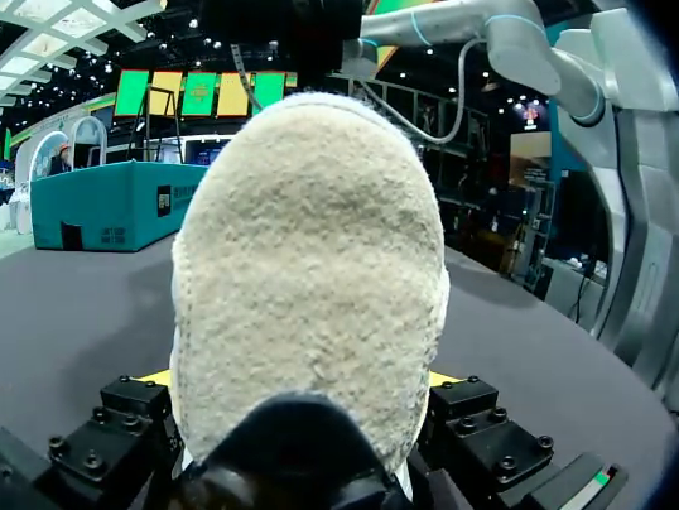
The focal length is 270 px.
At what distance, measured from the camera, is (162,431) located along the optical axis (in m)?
0.05

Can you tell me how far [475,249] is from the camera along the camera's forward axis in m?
2.93

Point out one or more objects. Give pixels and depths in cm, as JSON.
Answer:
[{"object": "shoe", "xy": [307, 285], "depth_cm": 5.3}]

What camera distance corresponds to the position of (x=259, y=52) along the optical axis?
14.700ft

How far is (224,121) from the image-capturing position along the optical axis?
5.09 m

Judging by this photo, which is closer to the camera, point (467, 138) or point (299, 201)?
point (299, 201)

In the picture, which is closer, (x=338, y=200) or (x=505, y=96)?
(x=338, y=200)

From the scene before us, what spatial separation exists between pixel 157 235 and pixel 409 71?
5207 mm

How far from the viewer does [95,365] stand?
102 mm

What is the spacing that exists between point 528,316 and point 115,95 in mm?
7499

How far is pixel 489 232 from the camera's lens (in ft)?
9.57

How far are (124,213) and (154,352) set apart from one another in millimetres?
286

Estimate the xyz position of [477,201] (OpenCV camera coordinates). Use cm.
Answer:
(146.5, -57.7, 251.8)

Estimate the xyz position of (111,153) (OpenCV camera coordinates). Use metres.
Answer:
(-5.009, -2.447, 4.055)

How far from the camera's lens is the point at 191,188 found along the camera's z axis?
0.52m

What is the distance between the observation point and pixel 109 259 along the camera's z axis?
0.28m

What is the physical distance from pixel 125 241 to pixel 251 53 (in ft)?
20.76

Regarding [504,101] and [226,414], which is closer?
[226,414]
